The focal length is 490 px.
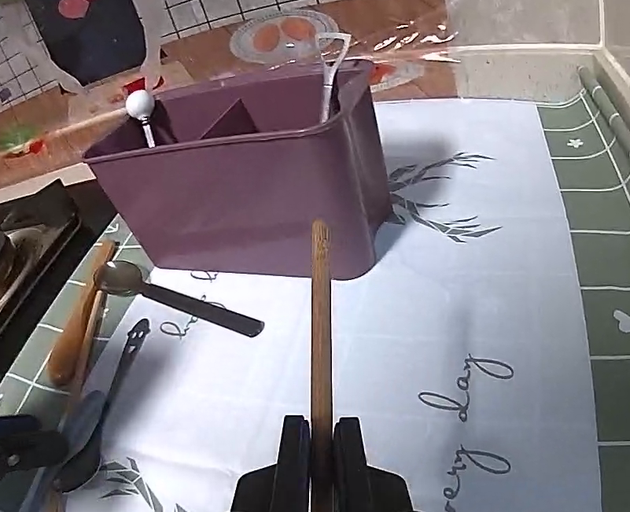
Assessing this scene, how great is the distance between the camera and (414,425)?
0.209m

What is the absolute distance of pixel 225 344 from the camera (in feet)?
0.922

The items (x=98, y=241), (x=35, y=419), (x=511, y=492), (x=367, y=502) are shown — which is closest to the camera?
(x=367, y=502)

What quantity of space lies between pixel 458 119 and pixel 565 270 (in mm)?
215

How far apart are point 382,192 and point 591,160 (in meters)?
0.172

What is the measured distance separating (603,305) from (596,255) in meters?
0.040

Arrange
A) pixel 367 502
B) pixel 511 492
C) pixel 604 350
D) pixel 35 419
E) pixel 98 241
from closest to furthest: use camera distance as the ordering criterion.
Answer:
pixel 367 502 → pixel 511 492 → pixel 604 350 → pixel 35 419 → pixel 98 241

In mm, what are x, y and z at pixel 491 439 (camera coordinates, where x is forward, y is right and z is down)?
(192, 78, 79)

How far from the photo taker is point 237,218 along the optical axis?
0.289 metres

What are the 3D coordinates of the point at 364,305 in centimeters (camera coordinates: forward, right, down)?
(27.6, 2.8, 2.8)

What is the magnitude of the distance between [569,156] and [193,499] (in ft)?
1.154

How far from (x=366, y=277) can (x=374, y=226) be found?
0.127ft

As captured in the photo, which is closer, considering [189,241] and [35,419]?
[35,419]

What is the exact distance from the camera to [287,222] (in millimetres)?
278

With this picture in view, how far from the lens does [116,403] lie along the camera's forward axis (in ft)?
0.873

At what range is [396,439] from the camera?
0.675 ft

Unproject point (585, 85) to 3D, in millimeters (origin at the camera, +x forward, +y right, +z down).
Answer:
(377, 246, -163)

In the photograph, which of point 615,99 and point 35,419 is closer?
point 35,419

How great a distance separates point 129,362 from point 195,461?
3.83 inches

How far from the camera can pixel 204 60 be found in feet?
1.640

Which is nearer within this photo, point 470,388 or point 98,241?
point 470,388

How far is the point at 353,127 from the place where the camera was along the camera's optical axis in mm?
256

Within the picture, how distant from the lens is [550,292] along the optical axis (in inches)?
9.69
